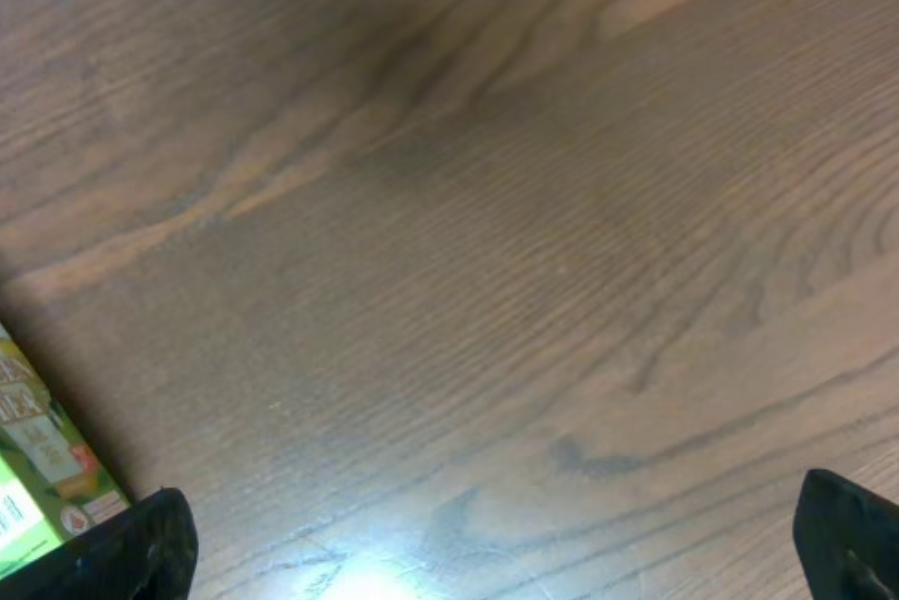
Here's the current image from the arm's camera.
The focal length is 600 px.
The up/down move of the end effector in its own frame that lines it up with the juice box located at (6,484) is 8.9cm down.
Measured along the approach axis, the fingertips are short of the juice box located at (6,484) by 11.3cm.
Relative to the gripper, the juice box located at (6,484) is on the left.
